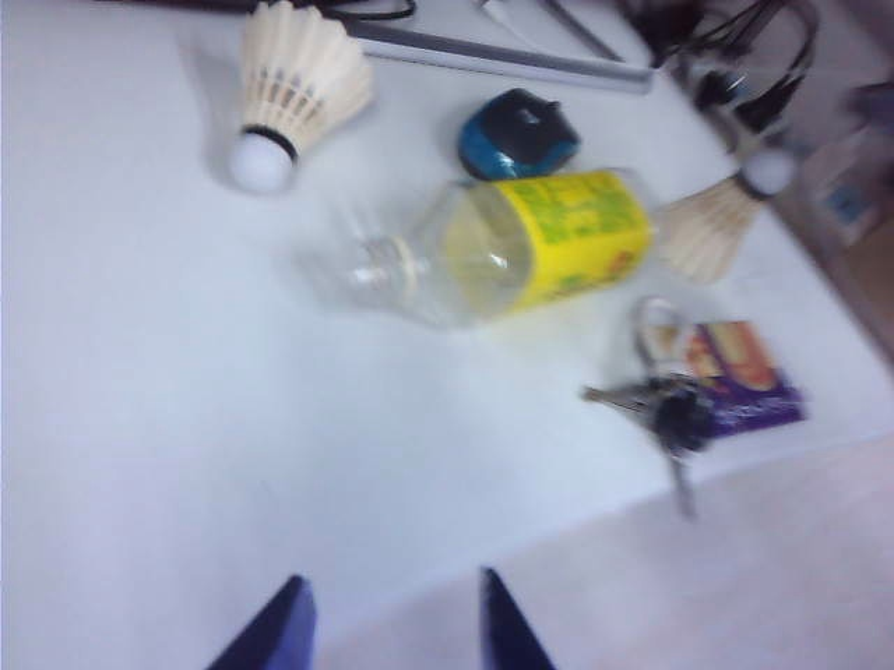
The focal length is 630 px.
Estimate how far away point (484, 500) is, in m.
0.263
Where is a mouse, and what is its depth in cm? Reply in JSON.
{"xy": [520, 136], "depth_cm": 35.6}
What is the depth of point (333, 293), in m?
0.287
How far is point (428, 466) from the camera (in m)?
0.260
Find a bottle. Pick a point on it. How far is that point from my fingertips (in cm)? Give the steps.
Where the fingertips would meet: pixel (397, 590), depth: about 9.5 cm
Bottle: pixel (497, 247), depth: about 27.3 cm
Forward = object depth - fingertip depth = 27.3 - 9.5 = 17.8 cm
Right of the fingertips: about 2.6 cm
Down from the fingertips: about -7.6 cm
Straight-line distance = sqrt(forward^2 + right^2 + down^2) = sqrt(17.8^2 + 2.6^2 + (-7.6)^2) = 19.5 cm
